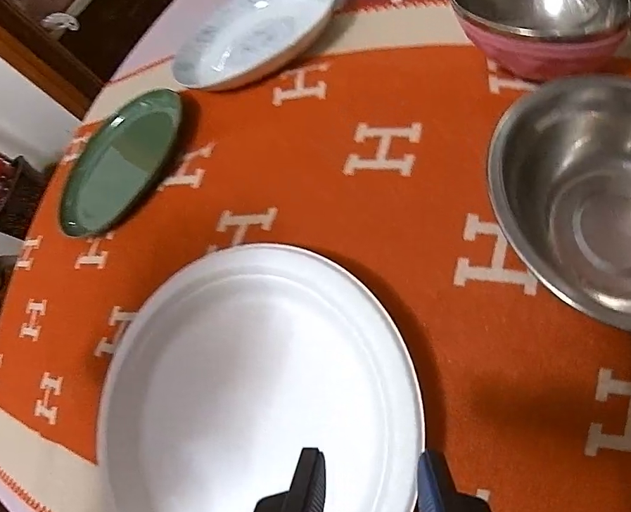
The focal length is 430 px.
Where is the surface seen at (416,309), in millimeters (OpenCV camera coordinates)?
(53, 28, 223)

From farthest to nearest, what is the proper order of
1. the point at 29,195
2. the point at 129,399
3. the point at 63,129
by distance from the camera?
1. the point at 63,129
2. the point at 29,195
3. the point at 129,399

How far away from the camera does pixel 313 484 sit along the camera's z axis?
3.64 inches

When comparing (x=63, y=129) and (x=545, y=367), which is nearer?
(x=545, y=367)

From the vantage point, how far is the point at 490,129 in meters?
0.254

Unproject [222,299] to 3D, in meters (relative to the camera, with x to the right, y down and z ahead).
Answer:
(-0.059, 0.026, 0.267)

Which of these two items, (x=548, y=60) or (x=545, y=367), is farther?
(x=548, y=60)

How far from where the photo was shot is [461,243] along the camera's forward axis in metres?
0.229

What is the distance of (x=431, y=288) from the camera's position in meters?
0.225

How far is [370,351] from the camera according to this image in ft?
0.677

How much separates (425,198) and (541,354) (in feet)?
0.371

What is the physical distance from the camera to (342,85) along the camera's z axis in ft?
1.065

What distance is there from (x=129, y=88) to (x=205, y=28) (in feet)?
0.457

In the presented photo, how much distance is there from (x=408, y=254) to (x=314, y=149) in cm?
11.4

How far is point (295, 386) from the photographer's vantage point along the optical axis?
0.229m

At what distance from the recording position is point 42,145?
1.349 meters

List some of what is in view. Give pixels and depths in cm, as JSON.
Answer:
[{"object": "large steel bowl", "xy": [629, 206], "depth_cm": 19.6}]

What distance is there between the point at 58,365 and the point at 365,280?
0.290m
